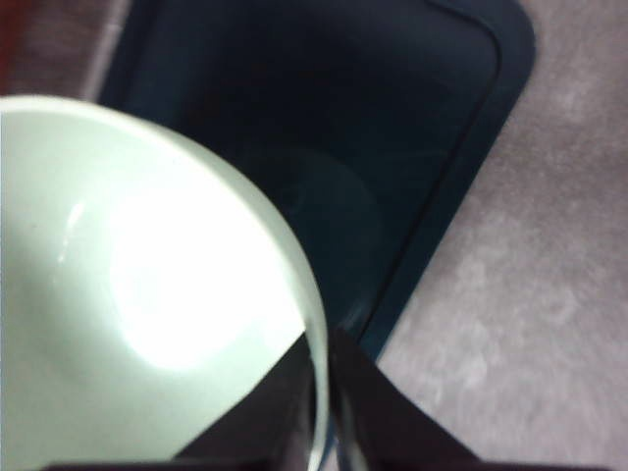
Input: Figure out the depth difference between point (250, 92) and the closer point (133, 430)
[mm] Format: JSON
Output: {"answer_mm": 29}
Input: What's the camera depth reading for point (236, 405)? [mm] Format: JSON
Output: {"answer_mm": 82}
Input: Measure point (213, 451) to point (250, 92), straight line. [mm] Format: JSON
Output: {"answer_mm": 147}
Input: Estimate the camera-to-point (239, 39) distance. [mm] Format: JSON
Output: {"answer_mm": 181}
